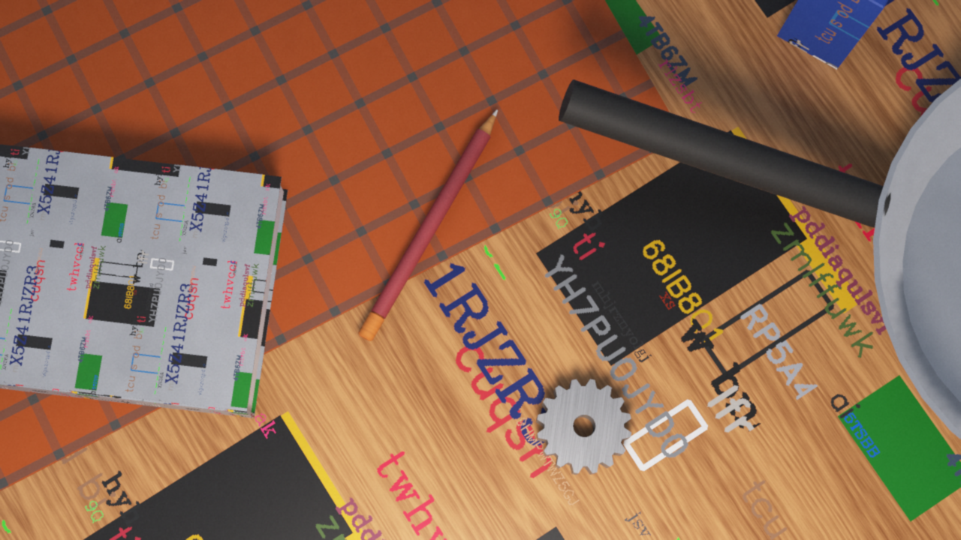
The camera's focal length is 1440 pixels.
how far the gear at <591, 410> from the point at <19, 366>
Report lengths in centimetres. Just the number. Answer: 28.9
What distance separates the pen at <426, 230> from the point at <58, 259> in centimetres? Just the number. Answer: 18.9
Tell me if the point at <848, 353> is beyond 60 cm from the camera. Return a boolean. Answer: True
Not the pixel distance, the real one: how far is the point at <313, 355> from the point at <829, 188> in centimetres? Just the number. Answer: 27.8
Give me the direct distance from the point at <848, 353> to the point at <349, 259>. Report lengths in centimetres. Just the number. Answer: 26.7
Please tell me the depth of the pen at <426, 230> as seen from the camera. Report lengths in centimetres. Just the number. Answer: 75.7
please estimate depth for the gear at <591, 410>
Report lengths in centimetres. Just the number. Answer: 73.3
